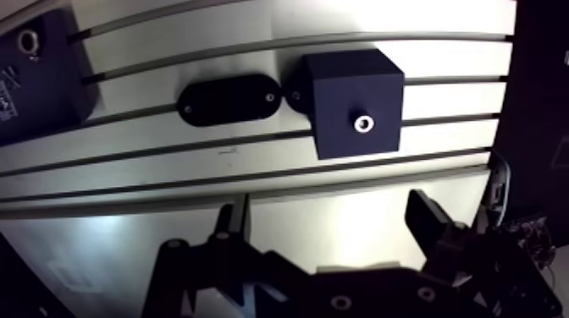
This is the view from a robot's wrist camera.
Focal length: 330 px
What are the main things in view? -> Gripper fingers, dark blocks, a rounded black plate, a slotted pale surface
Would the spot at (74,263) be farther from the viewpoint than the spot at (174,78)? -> yes
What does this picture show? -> A black gripper is in front of a pale, slotted metallic surface with dark block-shaped fixtures and a rounded black plate on it.
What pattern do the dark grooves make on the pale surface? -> Roughly parallel stripes
